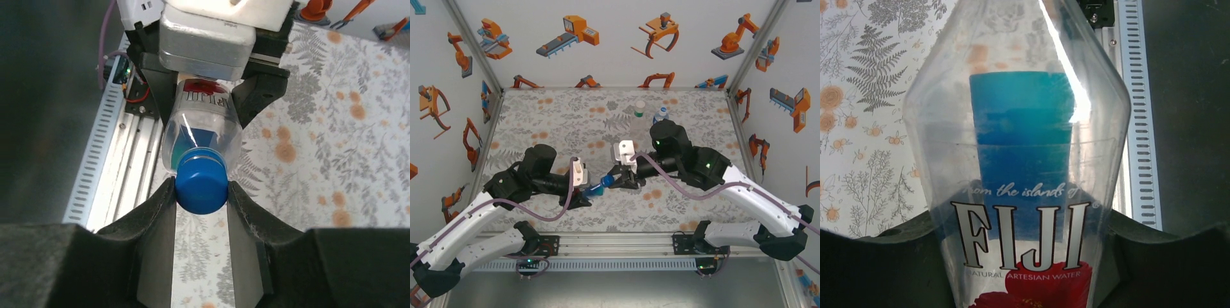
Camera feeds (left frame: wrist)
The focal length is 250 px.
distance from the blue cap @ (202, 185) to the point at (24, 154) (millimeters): 454
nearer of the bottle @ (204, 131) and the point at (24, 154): bottle @ (204, 131)
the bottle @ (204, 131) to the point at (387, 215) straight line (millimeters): 527
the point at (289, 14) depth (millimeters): 108
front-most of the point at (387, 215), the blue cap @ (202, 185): blue cap @ (202, 185)
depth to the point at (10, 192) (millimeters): 427
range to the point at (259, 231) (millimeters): 75
